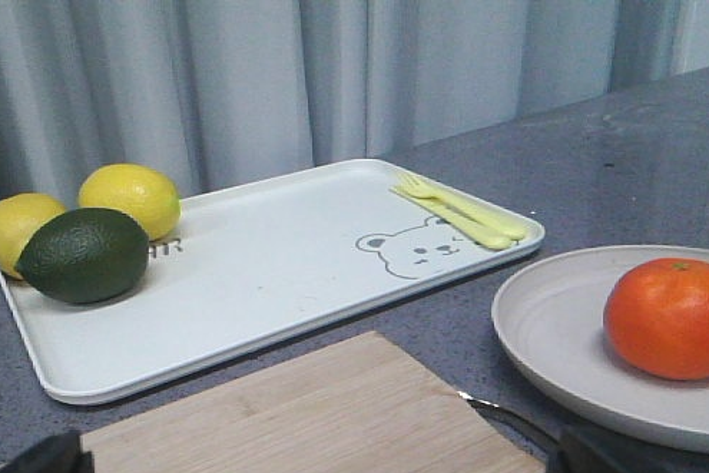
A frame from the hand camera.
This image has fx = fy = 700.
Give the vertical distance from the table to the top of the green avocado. It reaches 2.6 inches.
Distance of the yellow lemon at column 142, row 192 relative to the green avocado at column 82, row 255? Best guess: 4.2 inches.
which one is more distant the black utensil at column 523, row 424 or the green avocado The green avocado lies farther out.
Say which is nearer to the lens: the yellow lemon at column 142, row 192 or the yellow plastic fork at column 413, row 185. Closer: the yellow lemon
